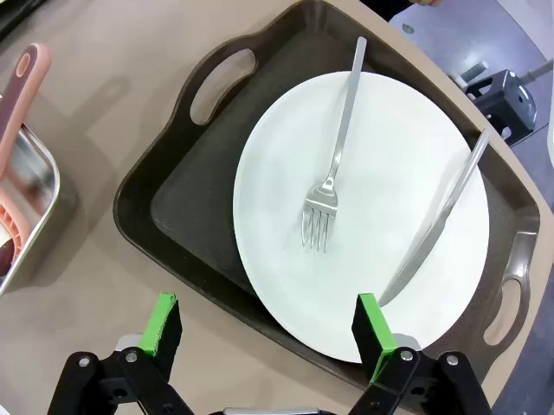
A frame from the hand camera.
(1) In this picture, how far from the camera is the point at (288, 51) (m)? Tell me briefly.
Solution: Close to 0.278 metres.
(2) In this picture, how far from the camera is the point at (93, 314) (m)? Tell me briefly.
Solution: Close to 0.214 metres.
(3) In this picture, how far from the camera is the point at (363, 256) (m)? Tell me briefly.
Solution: Close to 0.266 metres.
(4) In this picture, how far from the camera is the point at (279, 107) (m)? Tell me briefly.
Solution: Close to 0.247 metres.
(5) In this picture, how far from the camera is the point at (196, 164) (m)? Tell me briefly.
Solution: Close to 0.247 metres.
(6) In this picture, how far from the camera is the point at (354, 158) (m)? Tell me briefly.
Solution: Close to 0.275 metres.
